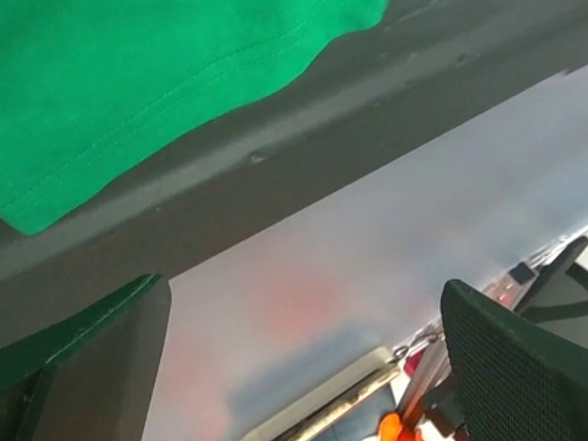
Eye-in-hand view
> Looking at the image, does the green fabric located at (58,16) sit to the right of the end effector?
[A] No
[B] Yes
A
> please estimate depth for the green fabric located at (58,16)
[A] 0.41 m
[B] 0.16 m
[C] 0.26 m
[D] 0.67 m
B
